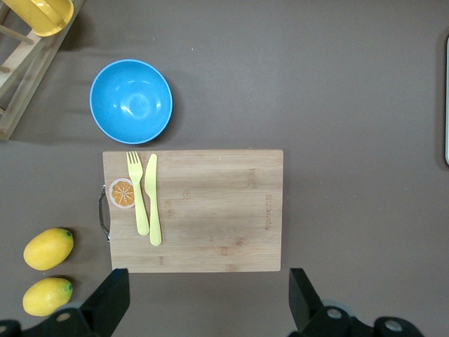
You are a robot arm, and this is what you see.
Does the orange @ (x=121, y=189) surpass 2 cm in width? Yes
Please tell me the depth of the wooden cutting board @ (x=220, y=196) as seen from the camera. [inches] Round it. 20
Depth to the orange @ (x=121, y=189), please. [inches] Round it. 20
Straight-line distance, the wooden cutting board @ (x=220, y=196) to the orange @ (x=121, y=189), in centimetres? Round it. 18
